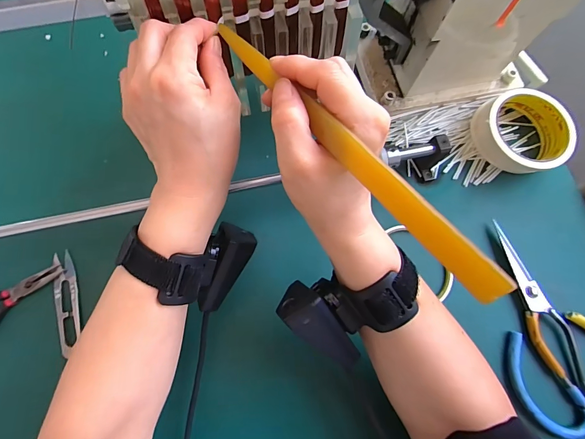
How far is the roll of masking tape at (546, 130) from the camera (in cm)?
36.8
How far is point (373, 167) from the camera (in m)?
0.173
